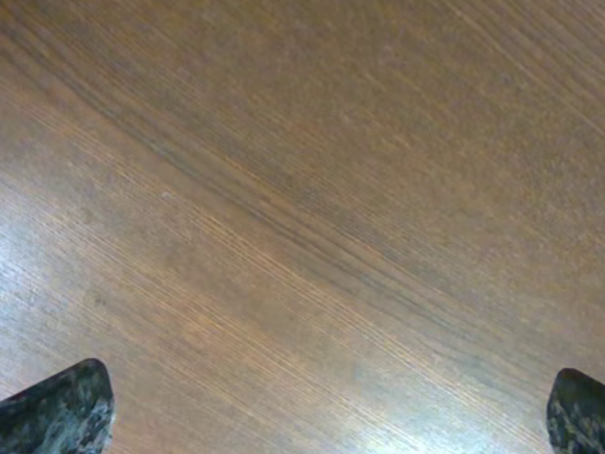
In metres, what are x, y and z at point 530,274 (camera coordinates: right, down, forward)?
(0.145, 0.030, 0.279)

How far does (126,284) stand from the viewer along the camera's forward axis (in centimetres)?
29.1

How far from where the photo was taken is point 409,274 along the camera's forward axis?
11.11 inches

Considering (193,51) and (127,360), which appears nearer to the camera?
(193,51)

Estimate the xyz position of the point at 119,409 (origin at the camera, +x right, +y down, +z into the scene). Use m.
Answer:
(-0.116, 0.117, 0.301)

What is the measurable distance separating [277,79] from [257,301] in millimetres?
134

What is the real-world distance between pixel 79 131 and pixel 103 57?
0.05 m

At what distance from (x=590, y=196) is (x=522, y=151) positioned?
0.05 meters

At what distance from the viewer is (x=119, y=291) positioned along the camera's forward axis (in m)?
0.29

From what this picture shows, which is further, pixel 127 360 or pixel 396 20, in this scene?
pixel 127 360

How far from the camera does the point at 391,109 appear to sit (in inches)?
10.64

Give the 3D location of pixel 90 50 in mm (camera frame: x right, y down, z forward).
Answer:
(-121, -102, 274)

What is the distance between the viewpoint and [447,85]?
10.51 inches

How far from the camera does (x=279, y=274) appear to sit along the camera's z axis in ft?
0.94

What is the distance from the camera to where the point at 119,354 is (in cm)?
29.7

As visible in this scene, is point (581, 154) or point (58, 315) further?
point (58, 315)

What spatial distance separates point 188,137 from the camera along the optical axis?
0.911ft

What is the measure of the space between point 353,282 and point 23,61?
0.763 feet

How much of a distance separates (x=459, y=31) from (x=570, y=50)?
0.226ft

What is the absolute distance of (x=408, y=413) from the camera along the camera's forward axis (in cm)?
29.4

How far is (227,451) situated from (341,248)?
6.04 inches
